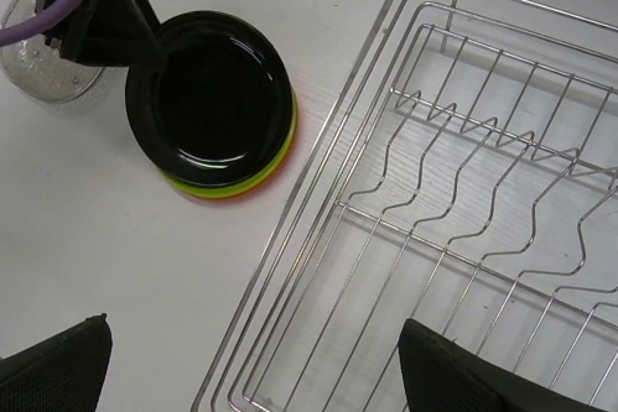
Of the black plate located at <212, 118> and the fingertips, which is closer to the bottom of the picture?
The fingertips are nearer the bottom of the picture than the black plate located at <212, 118>.
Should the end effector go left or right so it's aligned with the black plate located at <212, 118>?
I'm going with left.
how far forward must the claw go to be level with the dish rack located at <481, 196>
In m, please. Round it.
Approximately 0.24 meters.
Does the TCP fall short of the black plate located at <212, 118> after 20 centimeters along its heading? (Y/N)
Y
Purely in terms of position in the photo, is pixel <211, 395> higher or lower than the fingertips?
In the photo, pixel <211, 395> appears lower than the fingertips.
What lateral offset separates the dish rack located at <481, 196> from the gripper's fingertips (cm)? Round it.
Roughly 18 centimeters to the right for the dish rack located at <481, 196>.
